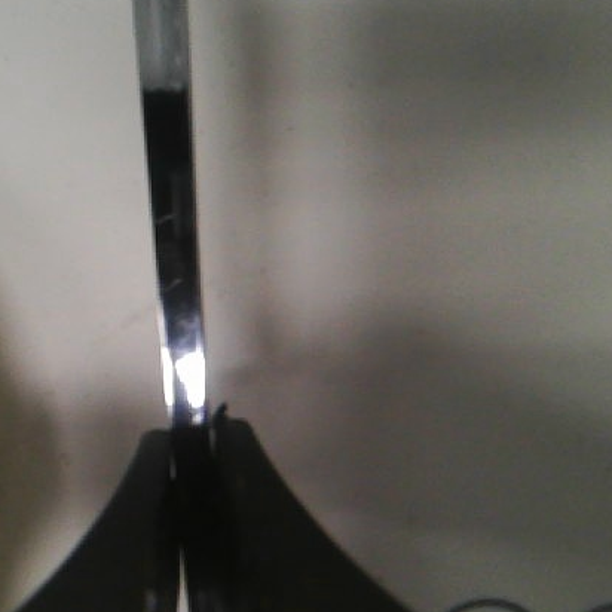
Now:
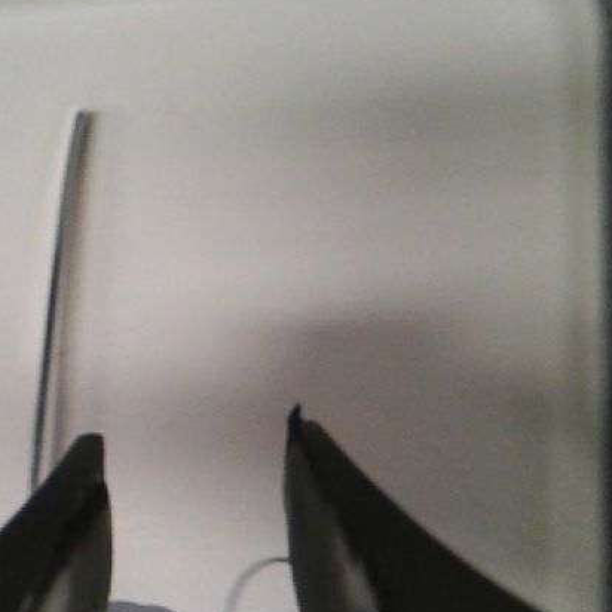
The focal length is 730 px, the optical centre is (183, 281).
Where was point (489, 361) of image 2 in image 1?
out of view
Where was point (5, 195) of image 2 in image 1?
[60, 86]
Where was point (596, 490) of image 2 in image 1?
out of view
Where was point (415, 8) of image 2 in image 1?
out of view
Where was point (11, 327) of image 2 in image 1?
[75, 268]
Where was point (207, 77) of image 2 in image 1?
out of view
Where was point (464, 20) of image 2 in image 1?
out of view
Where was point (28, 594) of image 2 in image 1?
on the gripper
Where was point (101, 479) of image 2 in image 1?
on the gripper
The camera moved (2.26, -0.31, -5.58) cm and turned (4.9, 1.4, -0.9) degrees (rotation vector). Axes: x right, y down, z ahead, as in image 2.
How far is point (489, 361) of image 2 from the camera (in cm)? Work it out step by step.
Match in image 1: out of view, so can't triangulate
Depth ≈ 18.4 cm
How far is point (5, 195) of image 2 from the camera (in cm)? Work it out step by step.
Match in image 1: (60, 86)
Lens distortion: small
Without the rotation = (60, 86) rotated by (-4.9, -1.4, 0.9) degrees = (47, 149)
Disparity in y = 149 − 195 = -46 px
Pixels from centre = 149 − 281 = -132 px
Depth = (focal length × move down − pixels from centre × move ahead) / disparity = (730 × (-0.31) − (-132) × (-5.58)) / (-46) = (-226.3 − 736.56) / (-46) = -962.86 / (-46) = 20.9 cm
